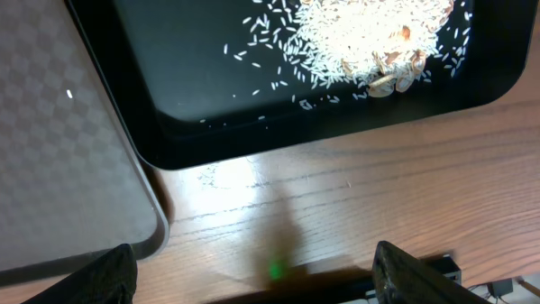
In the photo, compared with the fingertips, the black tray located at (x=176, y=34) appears higher.
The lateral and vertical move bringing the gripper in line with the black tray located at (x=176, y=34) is 5.5 centimetres to the left and 6.7 centimetres up.
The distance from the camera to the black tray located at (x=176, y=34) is 21.5 centimetres.
